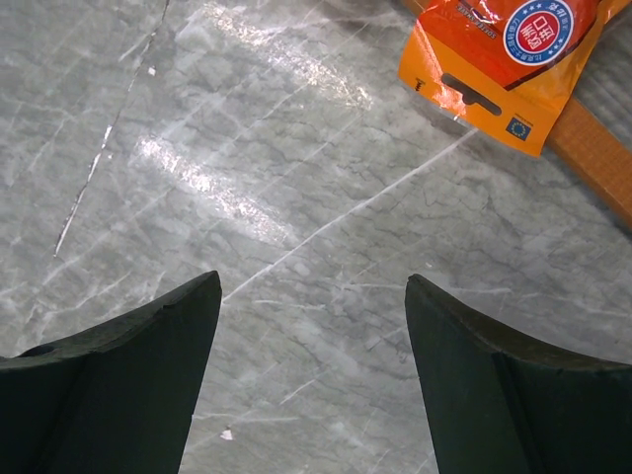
1. From the viewpoint of this shot, is the marble seen at 311,286 under 50cm away?
yes
2. What distance is the spot at pixel 243,330 from the camera at in centimetres? Leave out the unit.
25.1
3. Pick the nearer of the spot at pixel 567,264 and the spot at pixel 17,255.
spot at pixel 567,264
4. I'd like the distance from the camera to the spot at pixel 608,103. (Unit: centimetres) Leave out the unit.
18.9
5. What's the distance between the spot at pixel 111,325 and the marble seen at 311,286 in centimetres? Leave out the unit.
15.1
6. Distance, the spot at pixel 483,416 to the spot at pixel 567,264 in centimetres? Leave out the unit.
16.6
